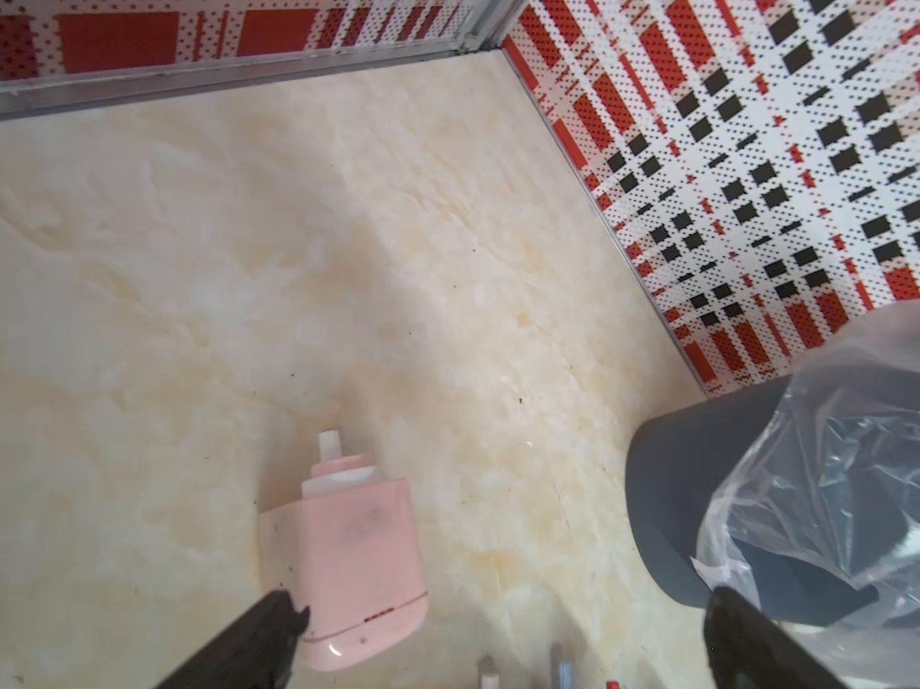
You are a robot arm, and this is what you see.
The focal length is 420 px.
Looking down the gripper's axis, the fingertips are behind the pink sharpener at (356,555) by 6.4 cm.
